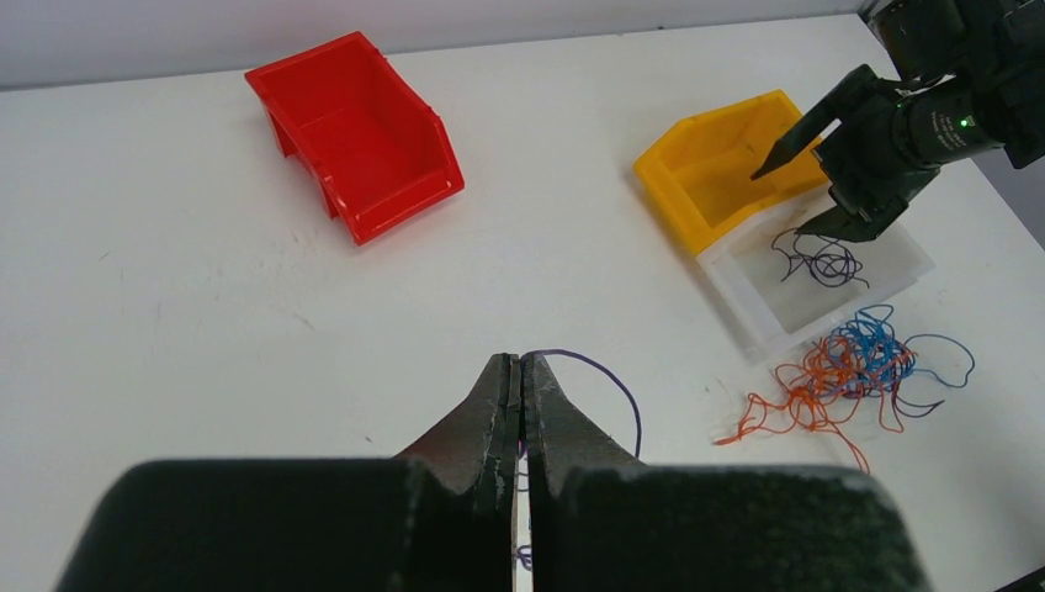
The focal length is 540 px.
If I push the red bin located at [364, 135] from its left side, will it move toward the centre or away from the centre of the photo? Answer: toward the centre
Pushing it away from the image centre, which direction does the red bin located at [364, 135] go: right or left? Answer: left
